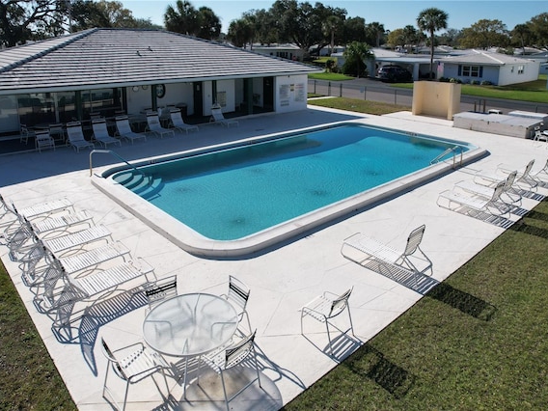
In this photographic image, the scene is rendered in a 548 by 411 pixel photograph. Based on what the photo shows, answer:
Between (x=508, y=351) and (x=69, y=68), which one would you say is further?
(x=69, y=68)

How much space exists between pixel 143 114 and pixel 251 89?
5.60 metres

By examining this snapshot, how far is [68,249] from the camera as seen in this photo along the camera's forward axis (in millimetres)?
9189

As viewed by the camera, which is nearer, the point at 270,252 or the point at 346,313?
the point at 346,313

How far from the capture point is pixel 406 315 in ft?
24.4

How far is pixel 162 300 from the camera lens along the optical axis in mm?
7388

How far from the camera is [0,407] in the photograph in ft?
18.4

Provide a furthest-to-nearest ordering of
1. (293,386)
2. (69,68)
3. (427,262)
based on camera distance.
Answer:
1. (69,68)
2. (427,262)
3. (293,386)

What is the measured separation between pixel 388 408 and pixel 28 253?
690cm

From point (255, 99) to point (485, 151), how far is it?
13.6 m

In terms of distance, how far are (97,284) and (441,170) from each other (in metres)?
11.0

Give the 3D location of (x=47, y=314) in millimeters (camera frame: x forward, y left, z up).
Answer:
(7518, 3501, -1680)

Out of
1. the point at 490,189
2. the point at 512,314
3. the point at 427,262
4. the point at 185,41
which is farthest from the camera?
the point at 185,41

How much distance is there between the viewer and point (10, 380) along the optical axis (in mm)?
6045

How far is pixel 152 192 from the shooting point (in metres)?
14.2

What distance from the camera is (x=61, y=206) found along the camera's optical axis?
11184 mm

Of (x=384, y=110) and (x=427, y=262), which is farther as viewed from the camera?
(x=384, y=110)

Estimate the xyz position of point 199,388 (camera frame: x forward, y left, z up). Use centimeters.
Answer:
(595, 92, -225)

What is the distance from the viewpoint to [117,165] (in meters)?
15.6

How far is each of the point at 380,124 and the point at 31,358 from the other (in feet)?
63.6

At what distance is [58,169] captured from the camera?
15.3 meters

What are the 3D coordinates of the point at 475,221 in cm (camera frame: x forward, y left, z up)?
(1121, -472, -37)

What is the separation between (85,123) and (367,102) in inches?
684
